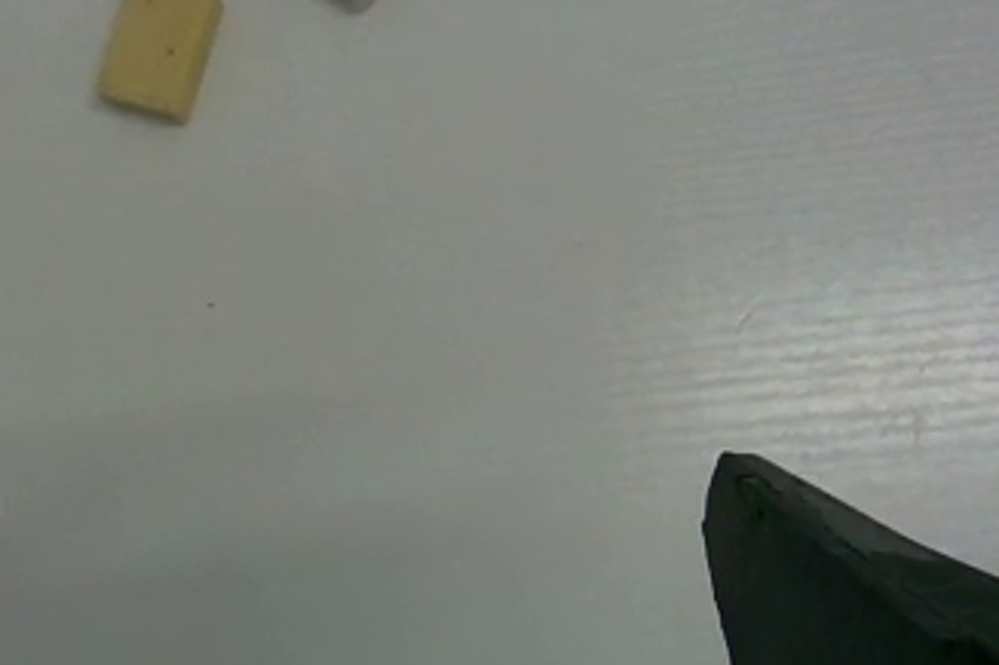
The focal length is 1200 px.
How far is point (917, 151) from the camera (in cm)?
28.0
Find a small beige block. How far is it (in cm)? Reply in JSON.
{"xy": [167, 22], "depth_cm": 29.1}
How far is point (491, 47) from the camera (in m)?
0.293
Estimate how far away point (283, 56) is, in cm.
29.8
